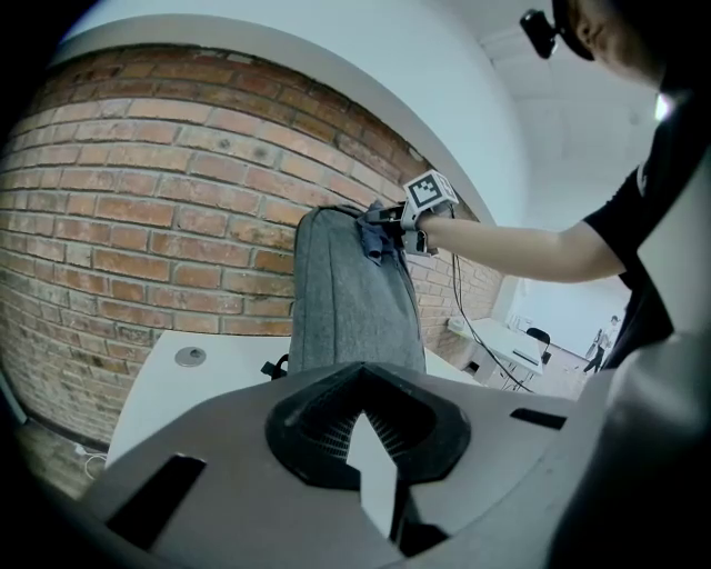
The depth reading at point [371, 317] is 25.5 cm.
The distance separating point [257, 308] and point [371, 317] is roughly 29.7 cm.
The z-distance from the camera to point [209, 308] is 31.2 cm.
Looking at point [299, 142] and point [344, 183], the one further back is point [344, 183].
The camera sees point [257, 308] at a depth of 37.7 cm.
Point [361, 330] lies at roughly 23.6 cm from the camera.
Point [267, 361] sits 30.3 cm from the camera.
